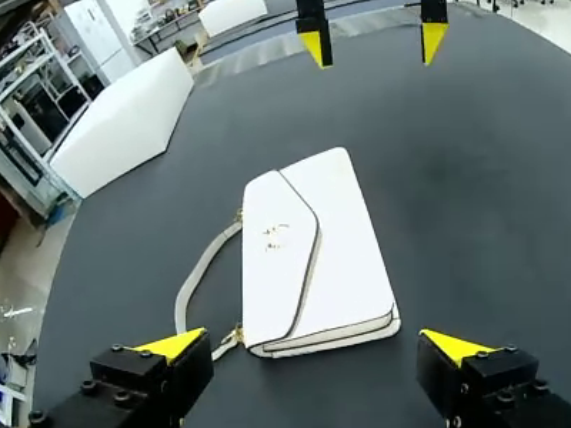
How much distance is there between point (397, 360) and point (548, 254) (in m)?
0.20

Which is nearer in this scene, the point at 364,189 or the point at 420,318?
the point at 420,318

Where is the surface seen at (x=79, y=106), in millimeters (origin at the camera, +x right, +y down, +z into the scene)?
(-2614, -1379, 2978)

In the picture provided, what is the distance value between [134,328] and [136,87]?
52.4cm

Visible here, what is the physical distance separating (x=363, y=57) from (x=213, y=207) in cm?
47.4

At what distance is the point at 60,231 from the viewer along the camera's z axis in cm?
255.5

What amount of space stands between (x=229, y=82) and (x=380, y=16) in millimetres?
527

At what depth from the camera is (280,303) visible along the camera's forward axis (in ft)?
0.82

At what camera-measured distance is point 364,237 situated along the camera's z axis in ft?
0.85

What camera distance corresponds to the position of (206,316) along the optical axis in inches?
13.18

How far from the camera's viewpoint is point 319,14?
232mm

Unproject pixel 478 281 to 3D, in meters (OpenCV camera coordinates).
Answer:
(0.186, 0.064, 0.244)

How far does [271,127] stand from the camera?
0.53 m

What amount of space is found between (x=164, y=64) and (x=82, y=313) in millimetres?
644

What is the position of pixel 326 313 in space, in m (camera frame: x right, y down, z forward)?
(0.031, 0.078, 0.228)

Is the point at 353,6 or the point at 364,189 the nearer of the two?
the point at 364,189

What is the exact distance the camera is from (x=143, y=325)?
1.179 ft

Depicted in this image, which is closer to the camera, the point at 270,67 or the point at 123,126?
the point at 123,126

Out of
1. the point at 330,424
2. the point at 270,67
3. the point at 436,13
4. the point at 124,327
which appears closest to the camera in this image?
the point at 436,13

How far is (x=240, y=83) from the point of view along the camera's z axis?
28.83 inches

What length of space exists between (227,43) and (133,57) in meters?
4.42

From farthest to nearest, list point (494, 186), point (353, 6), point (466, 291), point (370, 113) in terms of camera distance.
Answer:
1. point (353, 6)
2. point (370, 113)
3. point (494, 186)
4. point (466, 291)

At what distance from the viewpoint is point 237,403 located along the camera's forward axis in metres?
0.26
